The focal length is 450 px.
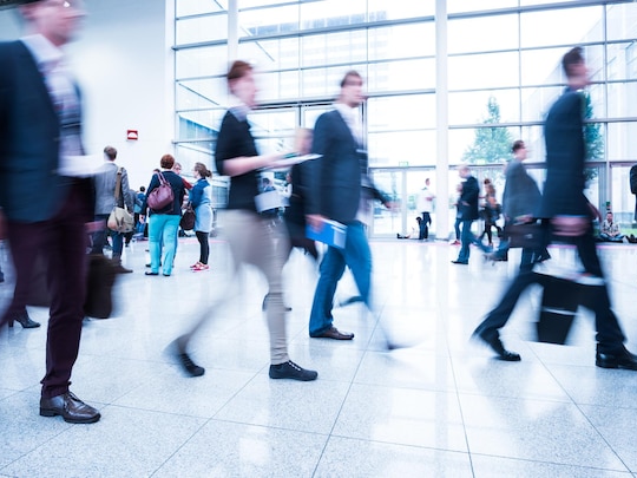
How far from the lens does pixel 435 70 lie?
43.0 feet

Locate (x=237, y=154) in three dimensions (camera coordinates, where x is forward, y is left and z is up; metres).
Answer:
(2.15, 0.38, 0.40)

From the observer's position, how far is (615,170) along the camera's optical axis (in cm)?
1269

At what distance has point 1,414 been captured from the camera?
193 centimetres

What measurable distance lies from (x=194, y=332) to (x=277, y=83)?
13.5 m

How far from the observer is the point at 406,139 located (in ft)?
44.3

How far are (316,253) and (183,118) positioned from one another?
13.4 m

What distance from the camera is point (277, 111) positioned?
48.9ft

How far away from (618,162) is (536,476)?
13814 mm

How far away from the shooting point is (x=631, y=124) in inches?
489

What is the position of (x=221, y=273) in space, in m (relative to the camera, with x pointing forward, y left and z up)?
(6.54, 1.41, -0.50)

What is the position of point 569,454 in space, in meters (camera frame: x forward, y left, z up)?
(1.59, -0.89, -0.77)

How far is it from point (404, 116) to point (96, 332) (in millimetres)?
11831

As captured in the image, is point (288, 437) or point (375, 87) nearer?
point (288, 437)

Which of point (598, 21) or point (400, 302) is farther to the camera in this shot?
point (598, 21)

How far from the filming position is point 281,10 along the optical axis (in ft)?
47.3

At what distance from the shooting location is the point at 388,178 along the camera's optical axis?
14.2 meters

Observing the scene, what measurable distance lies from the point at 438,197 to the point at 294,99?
17.9ft

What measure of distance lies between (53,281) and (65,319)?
171 millimetres

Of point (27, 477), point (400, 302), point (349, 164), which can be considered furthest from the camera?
point (400, 302)

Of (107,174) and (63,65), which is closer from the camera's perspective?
(63,65)

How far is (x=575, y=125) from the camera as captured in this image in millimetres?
2191

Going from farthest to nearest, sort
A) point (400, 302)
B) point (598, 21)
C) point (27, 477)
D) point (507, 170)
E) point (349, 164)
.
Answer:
point (598, 21), point (507, 170), point (400, 302), point (349, 164), point (27, 477)
